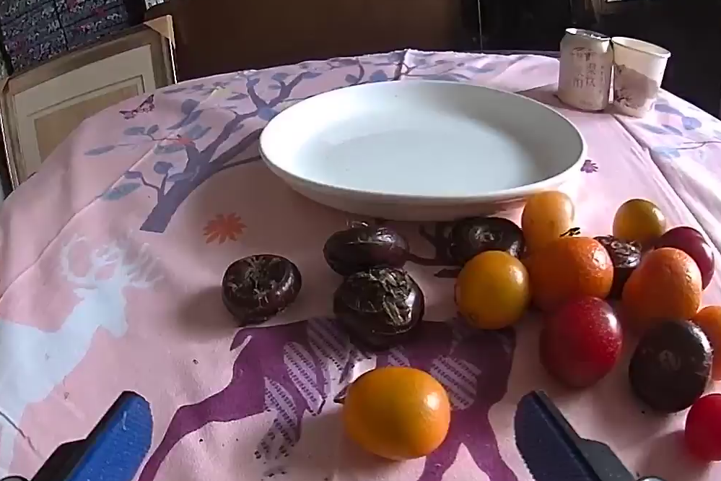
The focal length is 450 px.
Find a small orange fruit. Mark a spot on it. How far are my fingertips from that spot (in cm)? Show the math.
Where the fingertips would meet: pixel (331, 388), depth ≈ 13.1 cm
Small orange fruit: pixel (492, 287), depth ≈ 19.2 cm
Ahead = object depth − fingertip depth = 19.2 − 13.1 = 6.1 cm
Right of the fingertips ≈ 7.3 cm
Down from the fingertips ≈ -2.8 cm
Straight-line distance = √(ahead² + right² + down²) = √(6.1² + 7.3² + (-2.8)²) = 9.9 cm
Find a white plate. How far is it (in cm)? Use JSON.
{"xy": [404, 150], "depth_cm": 35.9}
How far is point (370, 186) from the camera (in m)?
0.319
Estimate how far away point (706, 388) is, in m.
0.149
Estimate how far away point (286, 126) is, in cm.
36.6
